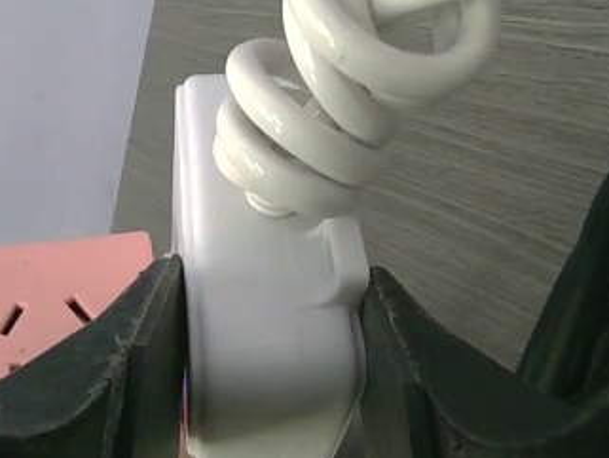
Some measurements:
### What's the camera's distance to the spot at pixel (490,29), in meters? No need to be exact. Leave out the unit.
0.11

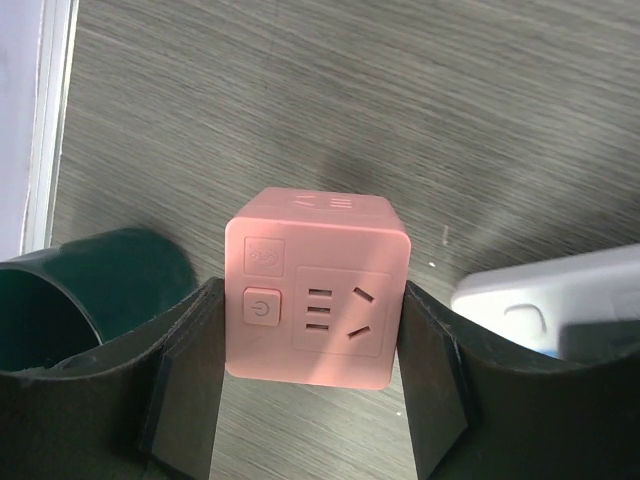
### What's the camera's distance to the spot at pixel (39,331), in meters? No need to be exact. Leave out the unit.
0.22

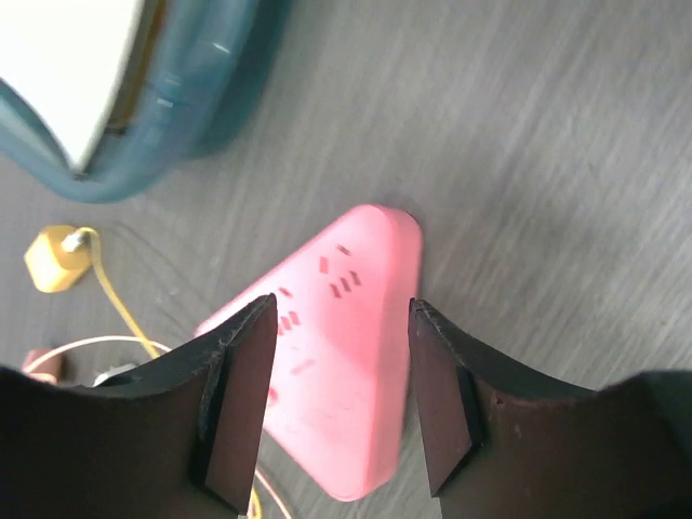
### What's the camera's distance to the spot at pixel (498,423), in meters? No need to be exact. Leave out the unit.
0.06

